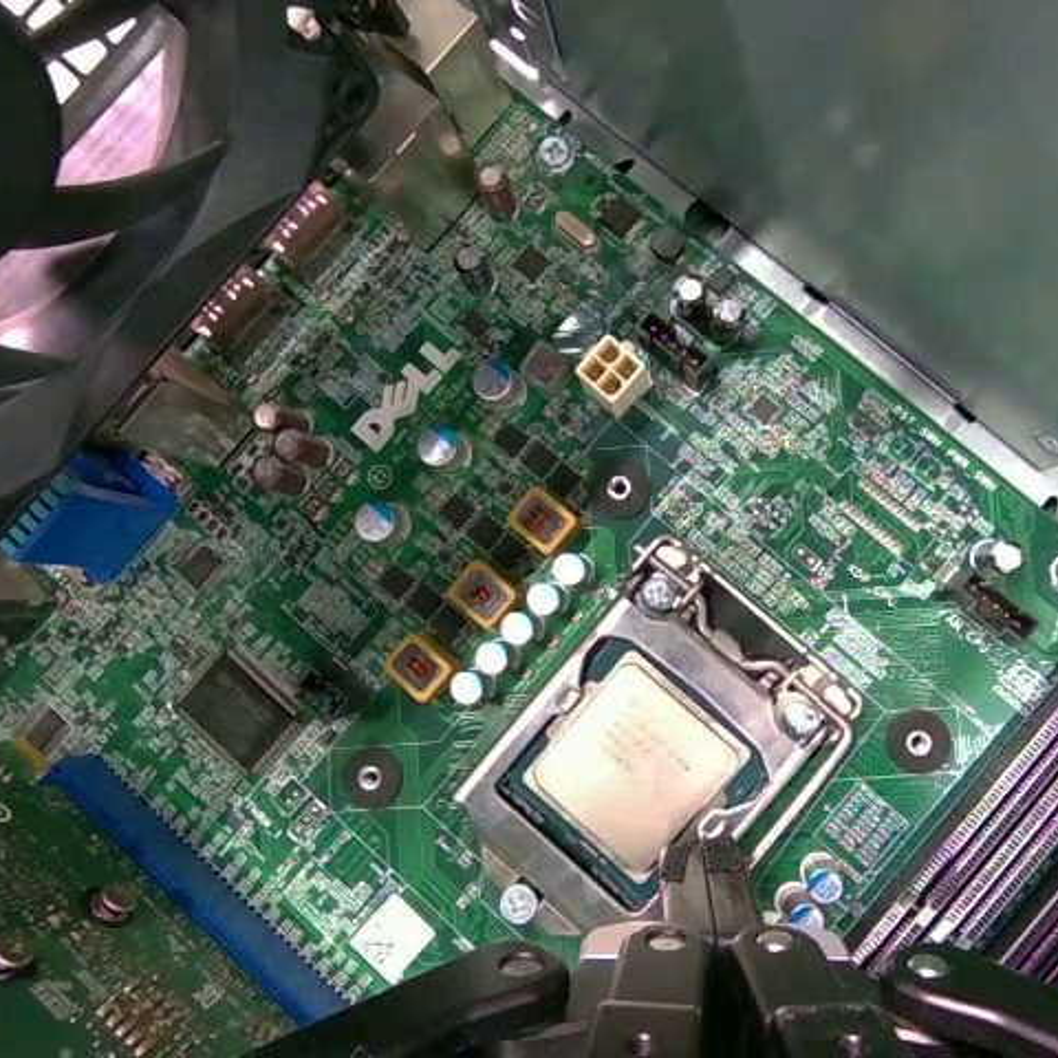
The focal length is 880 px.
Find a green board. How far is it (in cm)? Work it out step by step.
Pixel: (829, 501)
Edges: (294, 942), (796, 316)
Size in pixels = sqrt((796 - 294)^2 + (942 - 316)^2) = 802 px
Actual size ≈ 15.8 cm
Depth = focal length * actual size / size in pixels = 880 * 15.8 / 802 = 17.3 cm
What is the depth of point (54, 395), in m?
0.12
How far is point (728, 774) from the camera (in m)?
0.16
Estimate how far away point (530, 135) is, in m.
0.18
